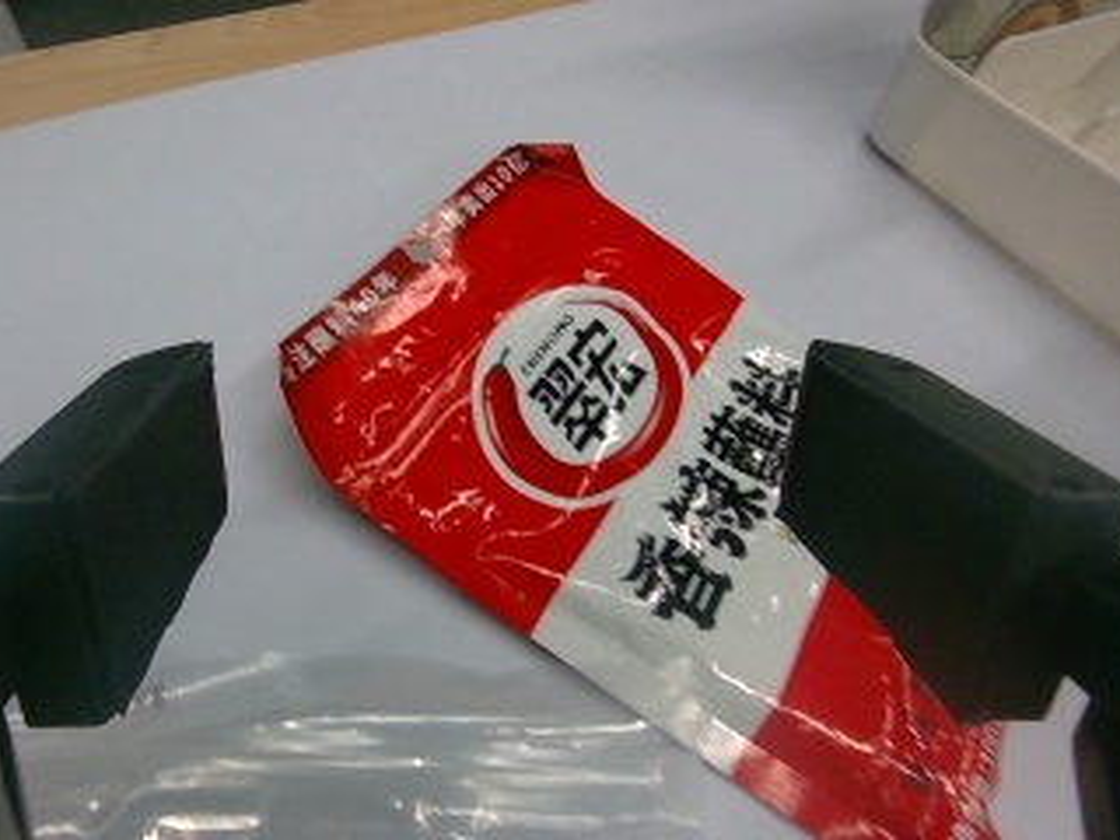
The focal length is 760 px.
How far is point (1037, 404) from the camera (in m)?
0.276
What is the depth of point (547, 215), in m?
0.265
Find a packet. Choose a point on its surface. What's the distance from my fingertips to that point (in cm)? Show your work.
Where the fingertips would meet: pixel (488, 387), depth ≈ 10.8 cm
Packet: pixel (540, 383), depth ≈ 23.6 cm
Forward = object depth − fingertip depth = 23.6 − 10.8 = 12.8 cm
Right of the fingertips ≈ 2.2 cm
Down from the fingertips ≈ -0.7 cm
Straight-line distance = √(forward² + right² + down²) = √(12.8² + 2.2² + (-0.7)²) = 13.0 cm
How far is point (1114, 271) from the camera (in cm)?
28.5
